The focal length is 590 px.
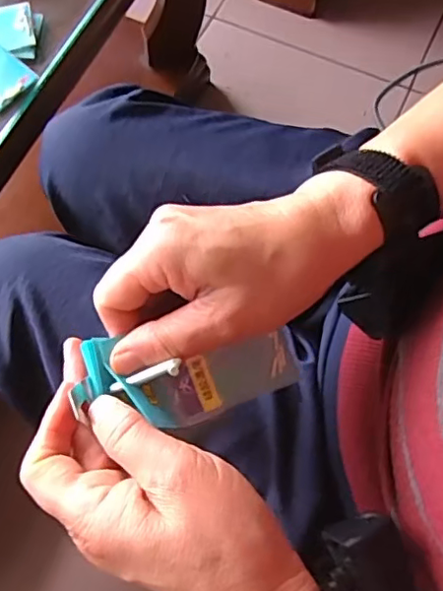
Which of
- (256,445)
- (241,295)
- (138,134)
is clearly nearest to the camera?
(241,295)

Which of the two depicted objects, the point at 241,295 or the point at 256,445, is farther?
the point at 256,445

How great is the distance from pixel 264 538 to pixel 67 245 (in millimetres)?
286

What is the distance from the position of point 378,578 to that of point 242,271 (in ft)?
0.494

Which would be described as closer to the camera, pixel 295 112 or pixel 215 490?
pixel 215 490

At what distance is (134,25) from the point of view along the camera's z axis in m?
0.993

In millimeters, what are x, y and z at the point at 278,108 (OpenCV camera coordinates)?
(104, -351, 1105)

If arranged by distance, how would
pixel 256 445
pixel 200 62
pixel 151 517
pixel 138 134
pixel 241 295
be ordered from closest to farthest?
pixel 151 517 < pixel 241 295 < pixel 256 445 < pixel 138 134 < pixel 200 62

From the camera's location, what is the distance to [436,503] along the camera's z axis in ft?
0.924

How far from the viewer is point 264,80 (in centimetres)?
111.1

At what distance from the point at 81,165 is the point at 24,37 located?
171 mm

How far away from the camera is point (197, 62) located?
3.285ft

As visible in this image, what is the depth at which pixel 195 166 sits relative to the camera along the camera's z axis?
44.5 cm

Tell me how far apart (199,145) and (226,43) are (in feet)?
2.514

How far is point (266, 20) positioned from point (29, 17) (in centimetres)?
72.3

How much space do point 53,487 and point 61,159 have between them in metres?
0.288

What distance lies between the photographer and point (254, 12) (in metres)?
1.148

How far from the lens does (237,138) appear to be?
457 millimetres

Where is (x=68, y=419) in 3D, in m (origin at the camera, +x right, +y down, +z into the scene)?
(-0.072, 0.058, 0.274)

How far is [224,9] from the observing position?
3.770 feet

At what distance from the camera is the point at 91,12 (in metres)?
0.560

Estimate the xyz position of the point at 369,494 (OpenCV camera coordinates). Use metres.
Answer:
(0.080, 0.109, 0.335)

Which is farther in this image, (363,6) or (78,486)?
(363,6)
